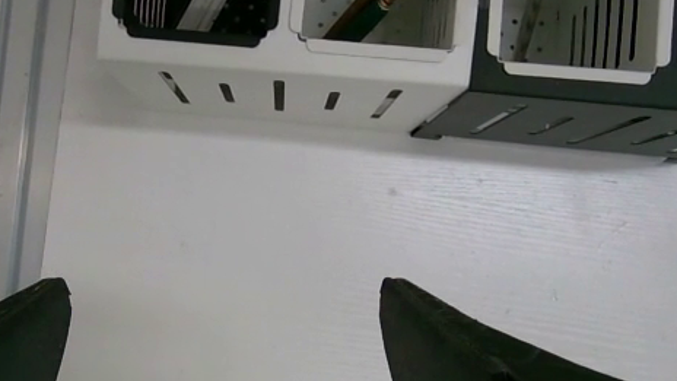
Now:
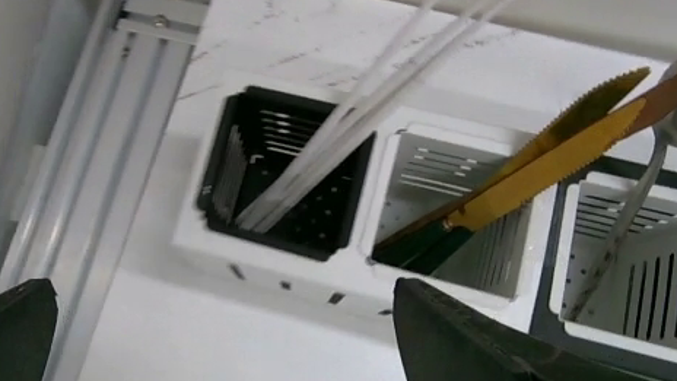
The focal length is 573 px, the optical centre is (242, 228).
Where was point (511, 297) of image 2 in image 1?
[449, 48]
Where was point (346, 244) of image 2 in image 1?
[275, 24]
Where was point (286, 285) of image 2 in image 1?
[227, 91]
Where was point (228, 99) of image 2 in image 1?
out of view
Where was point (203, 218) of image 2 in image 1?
[122, 25]
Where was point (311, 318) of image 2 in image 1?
[263, 135]
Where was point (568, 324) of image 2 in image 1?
[508, 64]
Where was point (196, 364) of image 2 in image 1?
[159, 202]
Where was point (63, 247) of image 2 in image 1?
[2, 116]
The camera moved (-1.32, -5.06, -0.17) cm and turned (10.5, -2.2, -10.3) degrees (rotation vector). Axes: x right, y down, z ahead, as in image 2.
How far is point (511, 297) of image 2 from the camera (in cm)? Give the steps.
Match in image 1: (449, 48)
Lens distortion: small
Corrected for the turn = (449, 48) rotated by (-10.5, 2.2, 10.3) degrees = (486, 196)
Disparity in y = 196 - 297 = -101 px
Pixels from centre = 196 - 228 = -32 px
Depth = (focal length * move down - pixels from centre * move ahead) / disparity = (573 * (-5.06) - (-32) * (-0.17)) / (-101) = (-2899.38 - 5.44) / (-101) = -2904.82 / (-101) = 28.8 cm
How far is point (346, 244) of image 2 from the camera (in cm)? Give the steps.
Match in image 1: (275, 24)
Lens distortion: small
Corrected for the turn = (275, 24) rotated by (-10.5, 2.2, 10.3) degrees = (320, 146)
Disparity in y = 146 - 244 = -98 px
Pixels from centre = 146 - 228 = -82 px
Depth = (focal length * move down - pixels from centre * move ahead) / disparity = (573 * (-5.06) - (-82) * (-0.17)) / (-98) = (-2899.38 - 13.94) / (-98) = -2913.32 / (-98) = 29.7 cm
